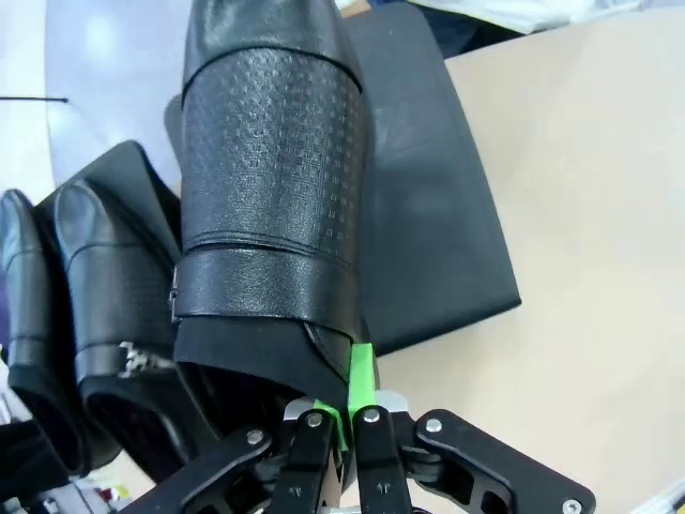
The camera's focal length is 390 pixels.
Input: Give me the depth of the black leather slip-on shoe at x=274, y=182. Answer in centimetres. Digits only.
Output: 11.6
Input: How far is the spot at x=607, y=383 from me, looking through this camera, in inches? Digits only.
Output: 13.1
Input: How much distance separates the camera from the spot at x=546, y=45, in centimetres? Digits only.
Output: 33.1
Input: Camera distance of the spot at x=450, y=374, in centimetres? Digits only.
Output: 35.7
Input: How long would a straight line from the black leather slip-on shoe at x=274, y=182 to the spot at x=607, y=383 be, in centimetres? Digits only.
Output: 40.2
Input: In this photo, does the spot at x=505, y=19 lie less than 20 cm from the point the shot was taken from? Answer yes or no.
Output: No.
